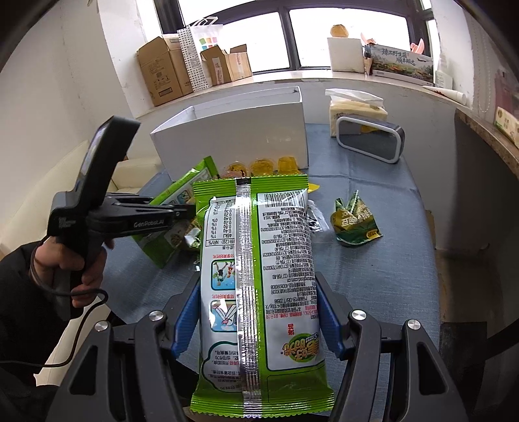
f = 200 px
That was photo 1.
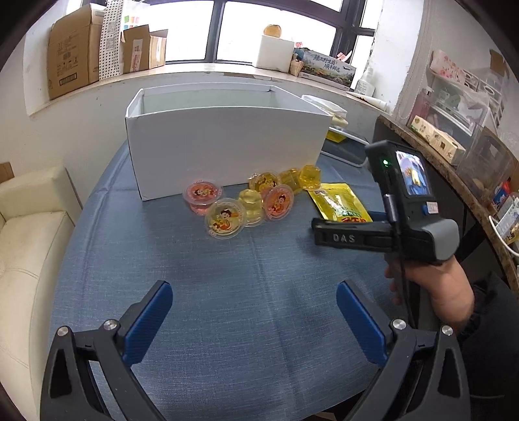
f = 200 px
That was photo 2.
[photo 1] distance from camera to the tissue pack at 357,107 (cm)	33
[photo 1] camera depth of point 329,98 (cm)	48
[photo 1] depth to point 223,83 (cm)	79
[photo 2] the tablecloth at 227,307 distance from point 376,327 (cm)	14
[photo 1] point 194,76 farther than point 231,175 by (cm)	49
